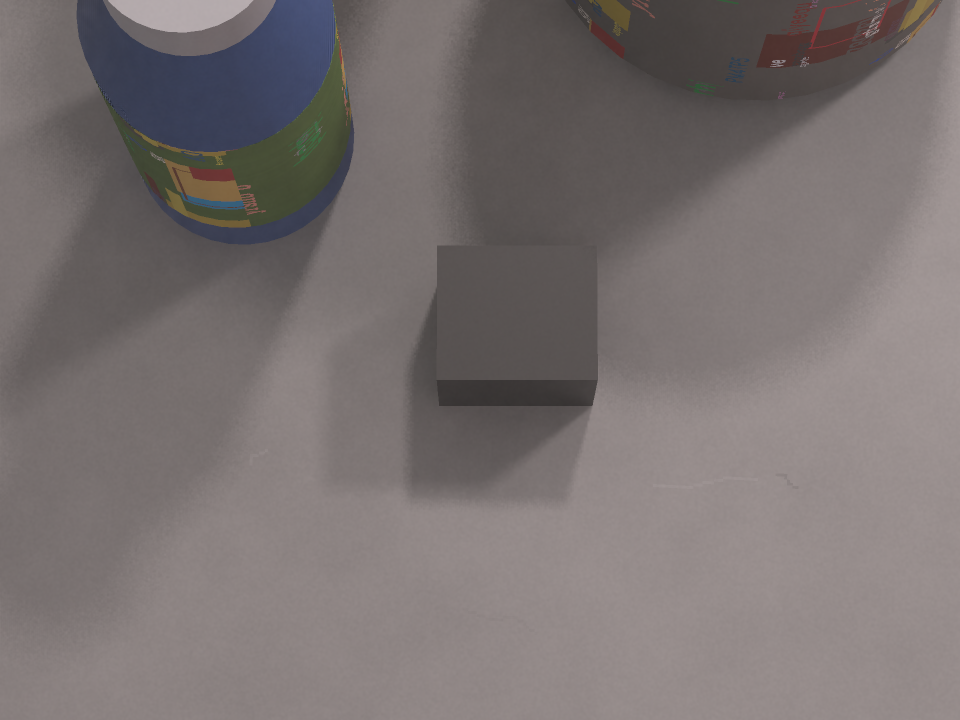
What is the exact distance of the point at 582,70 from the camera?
1.920ft

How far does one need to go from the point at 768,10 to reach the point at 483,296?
2.96 inches

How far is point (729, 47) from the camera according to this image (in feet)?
1.788

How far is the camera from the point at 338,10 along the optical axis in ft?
1.927

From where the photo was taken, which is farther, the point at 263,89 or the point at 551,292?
the point at 551,292

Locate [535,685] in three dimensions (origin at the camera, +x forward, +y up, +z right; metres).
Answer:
(0.563, -0.062, 0.010)

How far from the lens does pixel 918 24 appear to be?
570 millimetres

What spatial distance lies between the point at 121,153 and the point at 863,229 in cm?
14.6

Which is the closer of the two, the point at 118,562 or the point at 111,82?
the point at 111,82

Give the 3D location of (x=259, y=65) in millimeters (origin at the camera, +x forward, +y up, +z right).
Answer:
(485, 48, -36)

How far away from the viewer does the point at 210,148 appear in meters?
0.506

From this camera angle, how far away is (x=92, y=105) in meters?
0.584

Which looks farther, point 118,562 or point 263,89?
point 118,562

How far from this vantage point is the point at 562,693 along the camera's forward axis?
56.3 cm

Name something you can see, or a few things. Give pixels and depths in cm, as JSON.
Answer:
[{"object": "block", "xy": [517, 325], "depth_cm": 54.6}]

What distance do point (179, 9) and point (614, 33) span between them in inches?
5.07

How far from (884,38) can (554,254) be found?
0.075 m

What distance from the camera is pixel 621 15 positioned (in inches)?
21.84
